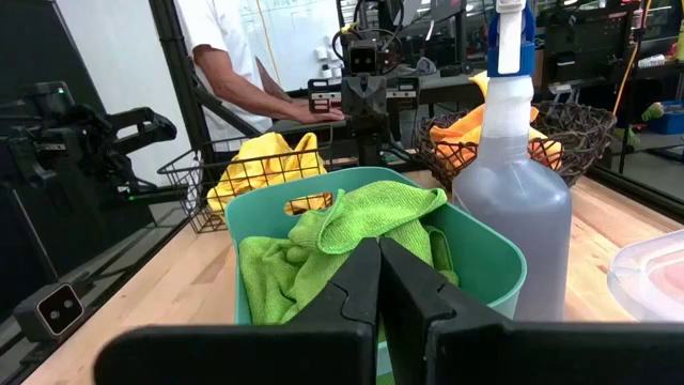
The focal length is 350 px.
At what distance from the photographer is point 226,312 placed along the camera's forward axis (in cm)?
38.7

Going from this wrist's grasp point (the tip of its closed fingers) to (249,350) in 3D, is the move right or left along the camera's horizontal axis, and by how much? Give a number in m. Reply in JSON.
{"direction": "left", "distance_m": 0.021}

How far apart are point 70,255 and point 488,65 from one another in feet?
10.05

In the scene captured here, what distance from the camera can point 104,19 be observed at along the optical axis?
112.23 inches

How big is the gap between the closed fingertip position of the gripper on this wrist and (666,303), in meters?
0.10

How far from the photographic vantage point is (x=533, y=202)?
26.6 centimetres

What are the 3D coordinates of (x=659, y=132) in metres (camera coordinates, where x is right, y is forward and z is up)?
(2.748, 3.033, 0.550)

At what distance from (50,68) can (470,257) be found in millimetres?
3174

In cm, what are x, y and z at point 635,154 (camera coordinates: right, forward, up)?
(250.3, 299.8, 34.8)

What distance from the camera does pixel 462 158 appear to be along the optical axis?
518 millimetres

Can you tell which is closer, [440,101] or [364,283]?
[364,283]

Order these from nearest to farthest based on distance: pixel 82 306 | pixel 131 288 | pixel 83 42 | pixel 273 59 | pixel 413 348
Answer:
pixel 413 348 < pixel 82 306 < pixel 131 288 < pixel 83 42 < pixel 273 59

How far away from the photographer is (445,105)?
1128 mm

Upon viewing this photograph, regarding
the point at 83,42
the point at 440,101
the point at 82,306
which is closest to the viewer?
the point at 82,306

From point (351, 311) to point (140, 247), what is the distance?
3181mm

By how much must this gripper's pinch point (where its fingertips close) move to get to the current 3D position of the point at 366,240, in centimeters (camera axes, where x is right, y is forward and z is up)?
(-0.5, -0.4, 0.5)

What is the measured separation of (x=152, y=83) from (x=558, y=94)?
11.312 feet

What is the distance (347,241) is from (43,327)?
0.35 m

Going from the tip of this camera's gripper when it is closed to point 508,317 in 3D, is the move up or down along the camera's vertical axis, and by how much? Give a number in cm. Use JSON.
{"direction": "down", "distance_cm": 4.4}

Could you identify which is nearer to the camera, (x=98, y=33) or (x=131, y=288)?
(x=131, y=288)

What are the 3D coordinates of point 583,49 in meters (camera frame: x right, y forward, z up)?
(1.443, 2.115, 0.890)

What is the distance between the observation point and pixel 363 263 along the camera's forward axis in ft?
0.28

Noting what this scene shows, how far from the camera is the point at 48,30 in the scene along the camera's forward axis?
243.7 cm

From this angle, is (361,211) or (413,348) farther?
(361,211)

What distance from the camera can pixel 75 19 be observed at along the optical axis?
2.65m

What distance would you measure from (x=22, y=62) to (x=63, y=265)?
4.440 ft

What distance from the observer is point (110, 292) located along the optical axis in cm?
45.7
